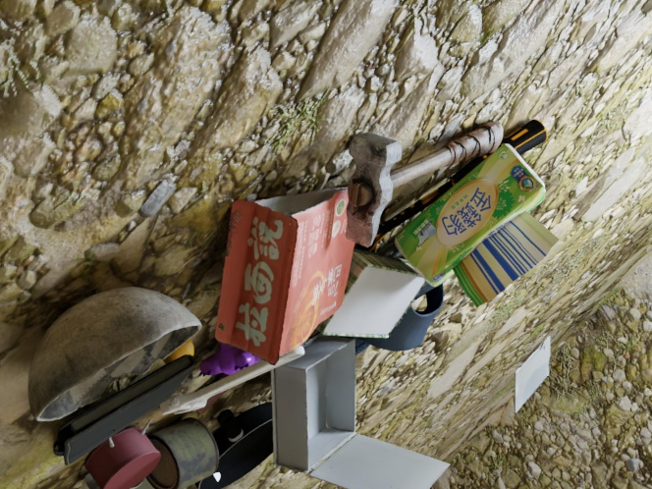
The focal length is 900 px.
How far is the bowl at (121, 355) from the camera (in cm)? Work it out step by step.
Edge pixels: (29, 408), (197, 318)
Actual size across the view ≈ 18.2 cm
Size in pixels = √((197 - 29)² + (408 - 318)²) = 191 px
Distance = focal length × actual size / size in pixels = 900 × 18.2 / 191 = 85.8 cm
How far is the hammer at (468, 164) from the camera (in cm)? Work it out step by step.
Edge pixels: (358, 244), (543, 123)
Actual size across the view ≈ 30.0 cm
Size in pixels = √((543 - 358)² + (244 - 123)²) = 221 px
Distance = focal length × actual size / size in pixels = 900 × 30.0 / 221 = 122.2 cm
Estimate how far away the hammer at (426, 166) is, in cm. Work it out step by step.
Edge pixels: (354, 240), (502, 125)
Actual size across the view ≈ 22.5 cm
Size in pixels = √((502 - 354)² + (240 - 125)²) = 187 px
Distance = focal length × actual size / size in pixels = 900 × 22.5 / 187 = 108.3 cm
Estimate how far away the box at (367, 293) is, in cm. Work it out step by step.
Edge pixels: (392, 257), (359, 337)
Actual size across the view ≈ 11.8 cm
Size in pixels = √((392 - 359)² + (337 - 257)²) = 87 px
Distance = focal length × actual size / size in pixels = 900 × 11.8 / 87 = 122.1 cm
